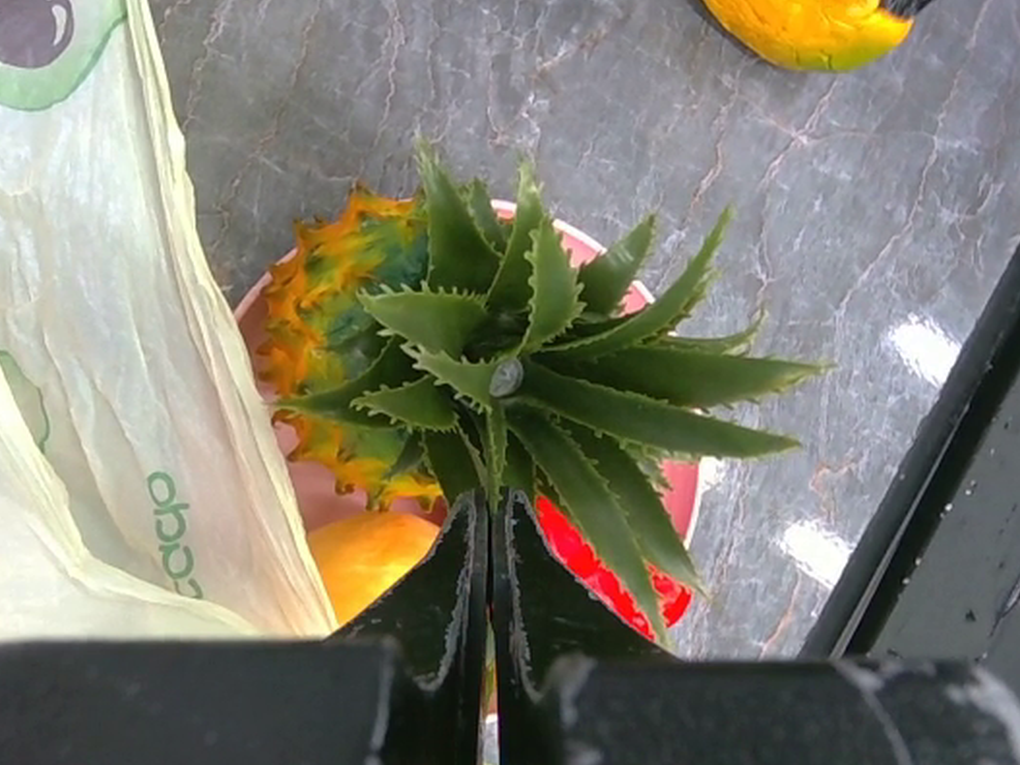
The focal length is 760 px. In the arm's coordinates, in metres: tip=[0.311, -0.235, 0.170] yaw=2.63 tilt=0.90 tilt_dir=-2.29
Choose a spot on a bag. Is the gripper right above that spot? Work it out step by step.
Bag: pixel (18, 82)
Where the gripper would land: (399, 459)
Offset right in the picture ≈ -0.103 m
Offset up in the picture ≈ 0.100 m
Picture right, in the arm's axes = (cos(yaw), sin(yaw)) = (cos(2.63), sin(2.63)) = (-0.872, 0.490)
Picture up, in the arm's axes = (-sin(yaw), cos(yaw)) = (-0.490, -0.872)
Move = offset right · picture right + offset up · picture up = -0.103 · (-0.872, 0.490) + 0.100 · (-0.490, -0.872) = (0.041, -0.138) m
Goal = tip + move = (0.311, -0.235) + (0.041, -0.138) = (0.352, -0.373) m
Length of the move = √(0.041² + (-0.138)²) = 0.144 m
Lined up (within 0.02 m)? 0.144 ≥ 0.02, so no
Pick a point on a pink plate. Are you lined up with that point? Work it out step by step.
Pink plate: pixel (320, 502)
Where the gripper would land: (399, 459)
Offset right in the picture ≈ -0.031 m
Offset up in the picture ≈ -0.014 m
Picture right, in the arm's axes = (cos(yaw), sin(yaw)) = (cos(2.63), sin(2.63)) = (-0.872, 0.490)
Picture up, in the arm's axes = (-sin(yaw), cos(yaw)) = (-0.490, -0.872)
Move = offset right · picture right + offset up · picture up = -0.031 · (-0.872, 0.490) + (-0.014) · (-0.490, -0.872) = (0.034, -0.003) m
Goal = tip + move = (0.311, -0.235) + (0.034, -0.003) = (0.345, -0.238) m
Length of the move = √(0.034² + (-0.003)²) = 0.034 m
Lined up (within 0.02 m)? 0.034 ≥ 0.02, so no
